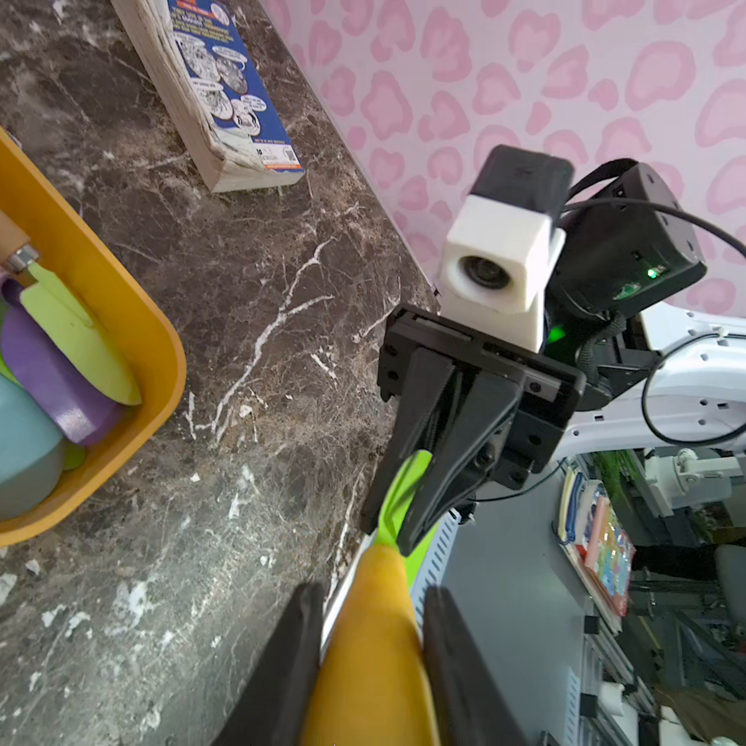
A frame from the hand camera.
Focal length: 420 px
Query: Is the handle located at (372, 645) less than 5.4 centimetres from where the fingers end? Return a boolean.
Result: true
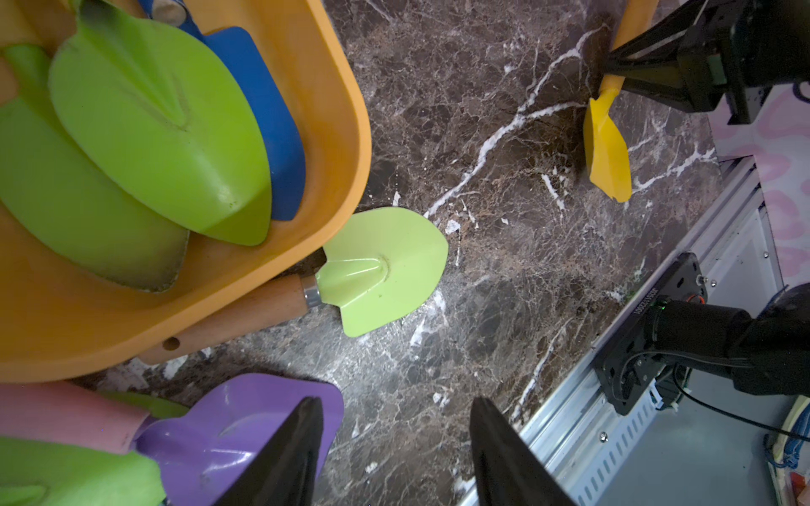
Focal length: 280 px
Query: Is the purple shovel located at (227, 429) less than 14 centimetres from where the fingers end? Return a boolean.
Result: true
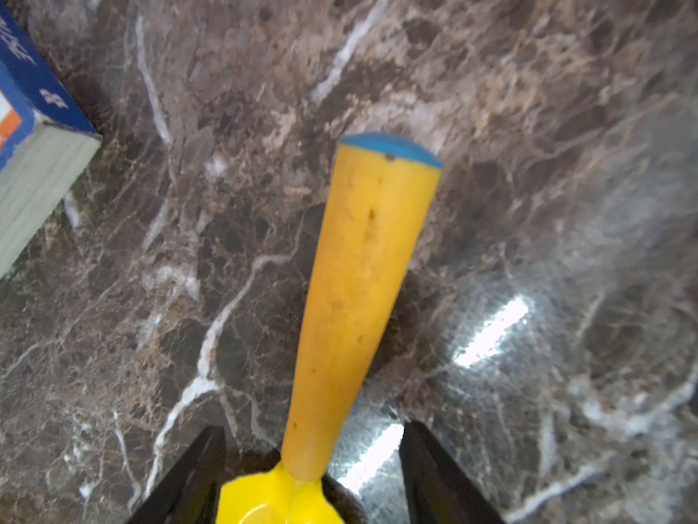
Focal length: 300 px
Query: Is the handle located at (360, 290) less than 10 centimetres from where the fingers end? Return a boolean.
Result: true
